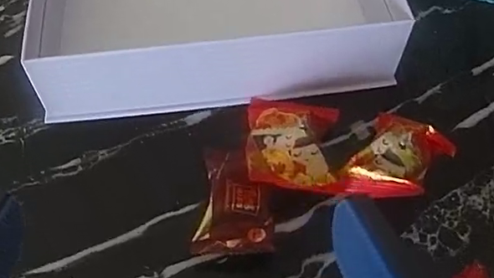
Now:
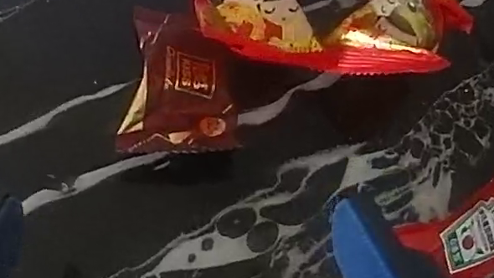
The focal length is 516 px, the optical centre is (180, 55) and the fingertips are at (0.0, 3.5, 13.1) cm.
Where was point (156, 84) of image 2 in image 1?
[218, 206]
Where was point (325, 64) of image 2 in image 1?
[336, 190]
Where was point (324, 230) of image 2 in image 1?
out of view
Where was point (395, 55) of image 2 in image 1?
[385, 184]
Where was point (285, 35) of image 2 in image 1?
[308, 171]
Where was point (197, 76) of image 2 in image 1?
[247, 200]
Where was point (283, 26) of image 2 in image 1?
[306, 165]
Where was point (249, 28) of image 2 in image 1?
[282, 168]
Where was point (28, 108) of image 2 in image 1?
[130, 220]
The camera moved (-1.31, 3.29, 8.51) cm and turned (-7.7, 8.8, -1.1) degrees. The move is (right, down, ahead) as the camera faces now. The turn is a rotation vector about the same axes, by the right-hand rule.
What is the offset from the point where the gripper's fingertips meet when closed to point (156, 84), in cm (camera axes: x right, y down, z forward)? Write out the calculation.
Same point in image 1: (218, 206)
Lens distortion: too large to triangulate
Depth by eye ≈ 17.8 cm
Right of the camera = (x - centre x) × depth / focal length = (156 - 180) × 17.8 / 516 = -0.8 cm
Down from the camera = (y - centre y) × depth / focal length = (84 - 55) × 17.8 / 516 = 1.0 cm
From the fingertips = (right, down, depth) - fingertips = (-0.8, 1.0, 17.8) - (0.0, 3.5, 13.1) = (-0.8, -2.5, 4.7) cm
Between the fingers? no
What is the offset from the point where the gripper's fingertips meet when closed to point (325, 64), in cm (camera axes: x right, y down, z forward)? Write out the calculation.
Same point in image 1: (336, 190)
Lens distortion: too large to triangulate
Depth by eye ≈ 18.5 cm
Right of the camera = (x - centre x) × depth / focal length = (325 - 180) × 18.5 / 516 = 5.2 cm
Down from the camera = (y - centre y) × depth / focal length = (64 - 55) × 18.5 / 516 = 0.3 cm
From the fingertips = (right, down, depth) - fingertips = (5.2, 0.3, 18.5) - (0.0, 3.5, 13.1) = (5.2, -3.2, 5.4) cm
Between the fingers? no
